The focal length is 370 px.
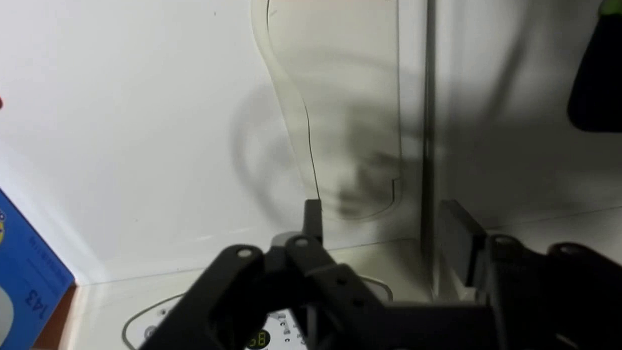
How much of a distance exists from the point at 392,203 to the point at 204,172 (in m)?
0.23

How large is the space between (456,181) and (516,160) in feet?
0.25

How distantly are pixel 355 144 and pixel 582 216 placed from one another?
34.6cm

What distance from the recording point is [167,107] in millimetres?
388

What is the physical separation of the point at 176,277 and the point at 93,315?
11.6 cm

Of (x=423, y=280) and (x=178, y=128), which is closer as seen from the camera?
(x=178, y=128)

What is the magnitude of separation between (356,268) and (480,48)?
11.94 inches

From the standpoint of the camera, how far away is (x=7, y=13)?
0.33 meters

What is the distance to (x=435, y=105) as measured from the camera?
0.40 metres

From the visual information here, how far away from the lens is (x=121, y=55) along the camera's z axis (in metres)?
0.36

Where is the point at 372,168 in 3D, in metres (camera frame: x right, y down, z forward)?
(0.072, -0.008, 0.433)

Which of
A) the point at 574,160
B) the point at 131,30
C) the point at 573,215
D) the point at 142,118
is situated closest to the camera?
the point at 131,30

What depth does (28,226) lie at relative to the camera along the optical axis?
1.507 ft

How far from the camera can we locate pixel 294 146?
0.41 m

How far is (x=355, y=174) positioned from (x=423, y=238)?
0.16 meters

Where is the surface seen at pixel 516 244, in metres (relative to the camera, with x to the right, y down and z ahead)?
(0.068, 0.023, 0.121)

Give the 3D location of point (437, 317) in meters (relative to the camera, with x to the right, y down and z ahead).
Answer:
(0.031, 0.036, 0.091)

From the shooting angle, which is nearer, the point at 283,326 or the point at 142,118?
the point at 142,118

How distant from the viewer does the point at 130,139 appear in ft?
1.33

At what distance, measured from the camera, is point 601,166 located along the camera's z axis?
0.46 m

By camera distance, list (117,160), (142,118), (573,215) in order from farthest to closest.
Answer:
(573,215) > (117,160) > (142,118)

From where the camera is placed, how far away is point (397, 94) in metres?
0.39

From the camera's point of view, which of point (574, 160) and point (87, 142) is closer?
point (87, 142)
